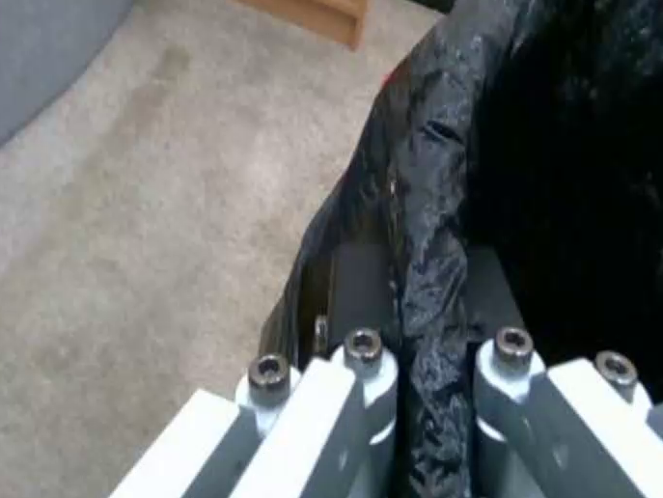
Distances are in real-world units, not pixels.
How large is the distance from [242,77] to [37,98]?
306mm

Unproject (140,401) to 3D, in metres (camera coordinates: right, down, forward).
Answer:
(-0.181, 0.109, 0.466)

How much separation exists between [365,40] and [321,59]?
151mm

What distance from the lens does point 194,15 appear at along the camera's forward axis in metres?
0.90

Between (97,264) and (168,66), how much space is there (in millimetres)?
343

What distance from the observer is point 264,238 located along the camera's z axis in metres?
0.62

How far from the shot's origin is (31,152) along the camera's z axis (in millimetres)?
609

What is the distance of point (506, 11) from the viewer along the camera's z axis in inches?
5.98

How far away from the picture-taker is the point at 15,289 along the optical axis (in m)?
0.50

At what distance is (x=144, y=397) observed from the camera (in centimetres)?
46.9

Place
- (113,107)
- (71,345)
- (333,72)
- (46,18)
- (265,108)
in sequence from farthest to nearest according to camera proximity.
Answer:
(333,72) → (265,108) → (113,107) → (46,18) → (71,345)

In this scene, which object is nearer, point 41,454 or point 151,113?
point 41,454

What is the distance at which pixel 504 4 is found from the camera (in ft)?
0.50

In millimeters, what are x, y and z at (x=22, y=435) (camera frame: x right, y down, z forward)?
(-264, 120, 425)

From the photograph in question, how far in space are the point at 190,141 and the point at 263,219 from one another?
15.2 centimetres

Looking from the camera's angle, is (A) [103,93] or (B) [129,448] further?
(A) [103,93]

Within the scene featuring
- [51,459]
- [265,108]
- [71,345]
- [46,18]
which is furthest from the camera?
[265,108]

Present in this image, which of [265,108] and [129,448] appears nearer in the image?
[129,448]

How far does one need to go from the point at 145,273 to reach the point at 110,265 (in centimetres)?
3.7

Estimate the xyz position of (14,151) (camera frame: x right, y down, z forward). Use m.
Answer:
(-0.388, -0.091, 0.604)

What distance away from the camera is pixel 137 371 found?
0.48 meters

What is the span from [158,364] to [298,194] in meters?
0.28

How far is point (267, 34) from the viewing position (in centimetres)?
93.1
